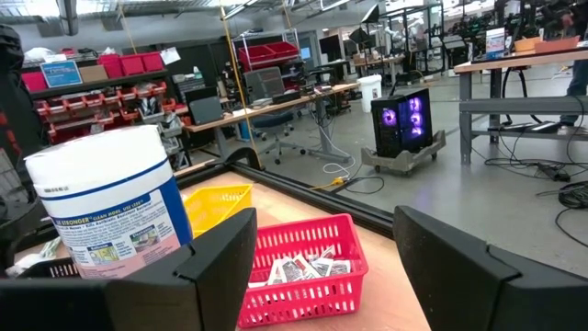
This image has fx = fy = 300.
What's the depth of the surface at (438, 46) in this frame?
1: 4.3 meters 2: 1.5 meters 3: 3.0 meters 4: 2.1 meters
1: 4.3 meters

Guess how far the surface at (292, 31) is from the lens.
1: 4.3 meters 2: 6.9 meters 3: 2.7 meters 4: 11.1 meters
1: 4.3 meters

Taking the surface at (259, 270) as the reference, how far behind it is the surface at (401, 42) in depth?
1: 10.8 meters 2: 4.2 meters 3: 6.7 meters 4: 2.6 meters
2: 4.2 meters

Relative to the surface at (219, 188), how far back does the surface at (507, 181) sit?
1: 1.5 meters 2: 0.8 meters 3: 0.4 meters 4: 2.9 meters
1: 1.5 meters

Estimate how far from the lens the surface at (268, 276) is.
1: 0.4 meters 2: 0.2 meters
1: 0.4 meters

